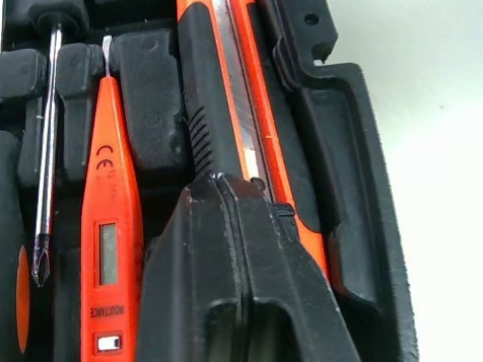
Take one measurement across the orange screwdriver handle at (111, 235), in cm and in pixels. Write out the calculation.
Real span ≈ 1.7 cm
Opposite edges: (81, 235), (142, 235)
Span in the image = 142 - 81 = 61 px
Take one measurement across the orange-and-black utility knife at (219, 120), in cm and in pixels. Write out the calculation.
Real span ≈ 2.6 cm
Opposite edges: (189, 129), (270, 106)
Span in the image = √((270 - 189)² + (129 - 106)²) = 84 px
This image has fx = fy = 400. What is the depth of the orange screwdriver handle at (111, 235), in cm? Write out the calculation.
Distance = focal length × real span / span in the image = 400 × 1.7 / 61 = 11.1 cm
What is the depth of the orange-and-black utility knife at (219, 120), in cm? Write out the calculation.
Distance = focal length × real span / span in the image = 400 × 2.6 / 84 = 12.4 cm
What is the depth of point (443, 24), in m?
0.146
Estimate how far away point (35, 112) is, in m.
0.133
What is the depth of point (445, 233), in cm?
12.1
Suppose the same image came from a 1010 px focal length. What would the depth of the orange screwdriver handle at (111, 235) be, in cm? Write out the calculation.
Distance = focal length × real span / span in the image = 1010 × 1.7 / 61 = 28.1 cm
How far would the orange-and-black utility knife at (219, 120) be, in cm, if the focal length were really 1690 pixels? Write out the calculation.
Distance = focal length × real span / span in the image = 1690 × 2.6 / 84 = 52.3 cm
